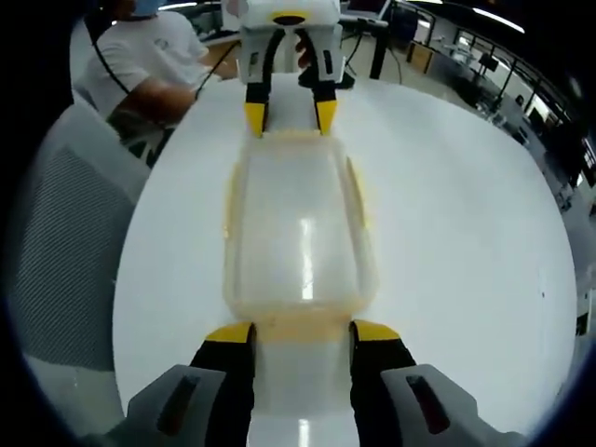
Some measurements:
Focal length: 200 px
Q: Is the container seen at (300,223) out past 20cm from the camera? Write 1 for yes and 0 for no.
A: 0
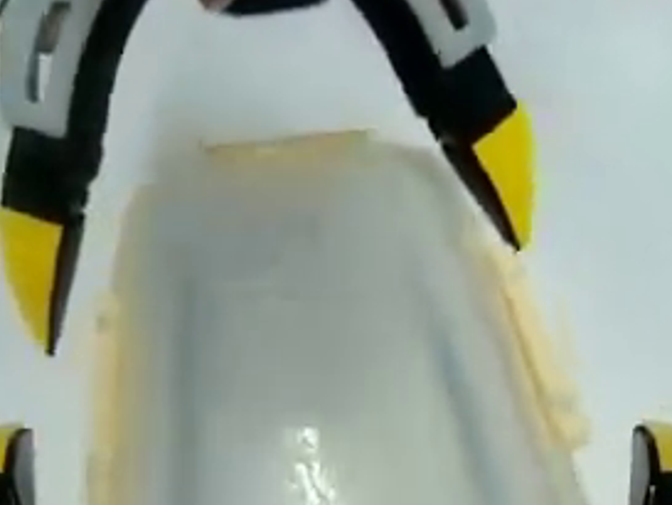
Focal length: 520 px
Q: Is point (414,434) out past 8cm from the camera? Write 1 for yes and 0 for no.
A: 1
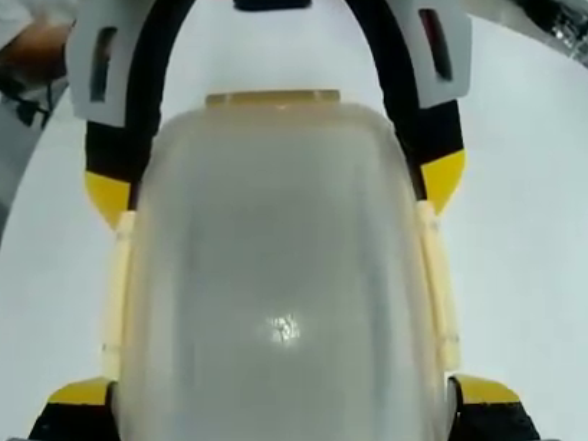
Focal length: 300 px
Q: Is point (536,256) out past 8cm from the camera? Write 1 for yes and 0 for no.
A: 1
